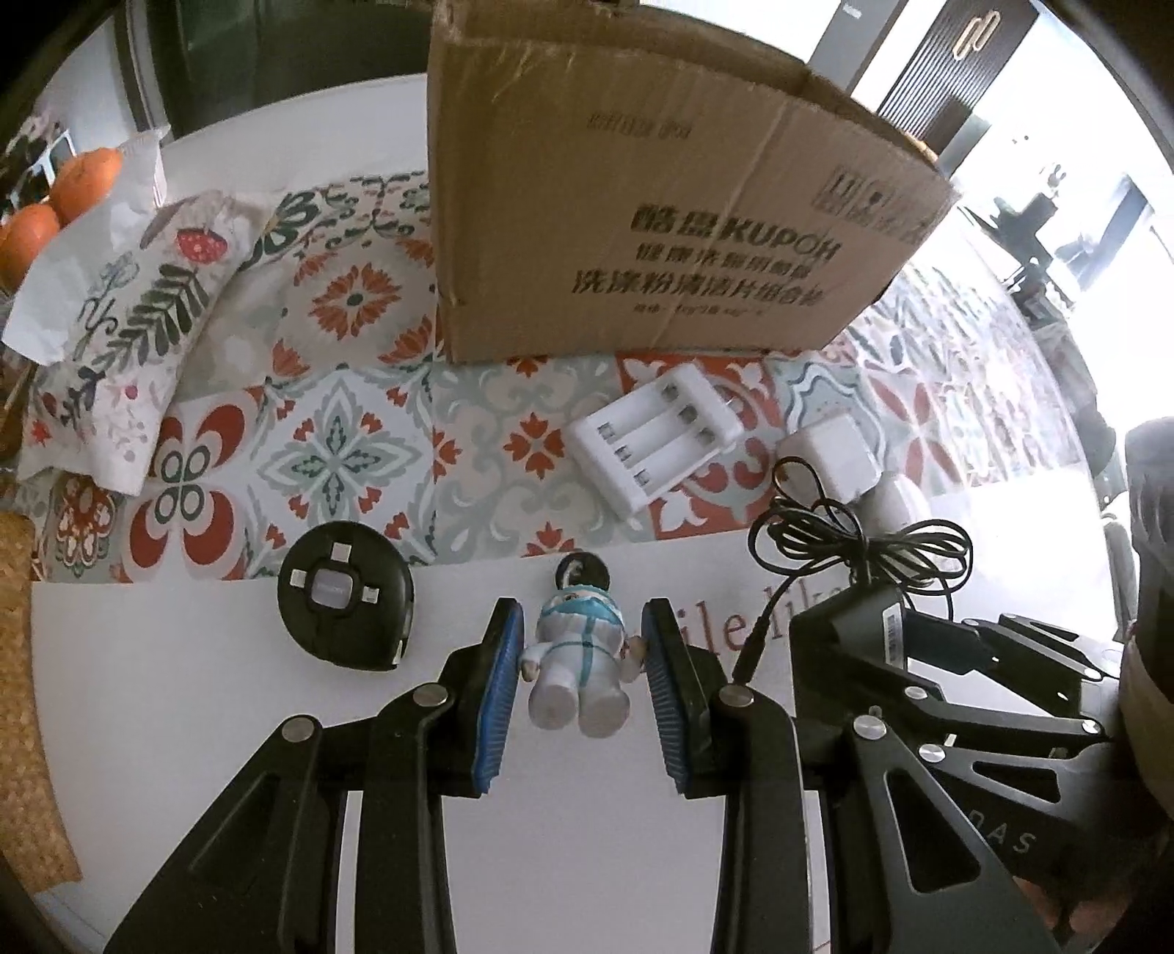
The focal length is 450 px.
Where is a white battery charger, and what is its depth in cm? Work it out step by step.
Pixel: (654, 434)
Opposite edges: (624, 396), (684, 479)
Apparent size = √((684 − 624)² + (479 − 396)²) = 102 px
Physical size ≈ 4.8 cm
Distance = focal length × physical size / apparent size = 450 × 4.8 / 102 = 21.2 cm
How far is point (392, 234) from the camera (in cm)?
22.9
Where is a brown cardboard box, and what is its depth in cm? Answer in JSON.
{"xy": [661, 199], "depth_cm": 12.5}
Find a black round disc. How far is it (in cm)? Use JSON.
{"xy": [343, 606], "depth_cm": 13.9}
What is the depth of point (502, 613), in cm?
10.9
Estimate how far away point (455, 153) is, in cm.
9.4
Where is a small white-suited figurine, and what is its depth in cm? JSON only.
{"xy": [580, 650], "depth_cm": 10.3}
